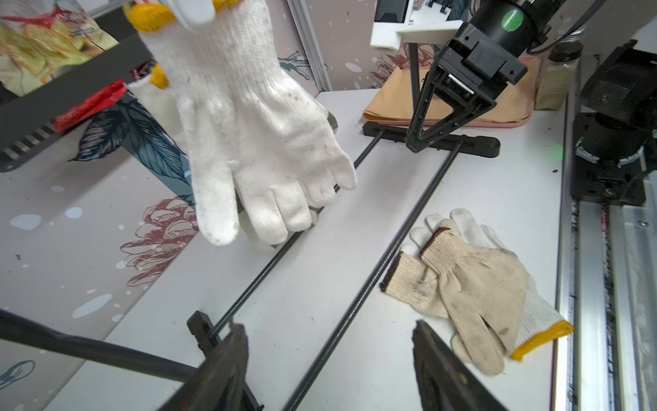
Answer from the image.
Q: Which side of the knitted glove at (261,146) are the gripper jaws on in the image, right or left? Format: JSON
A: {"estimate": "right"}
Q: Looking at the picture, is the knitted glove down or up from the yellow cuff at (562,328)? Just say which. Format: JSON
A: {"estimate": "up"}
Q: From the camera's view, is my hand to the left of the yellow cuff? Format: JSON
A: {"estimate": true}
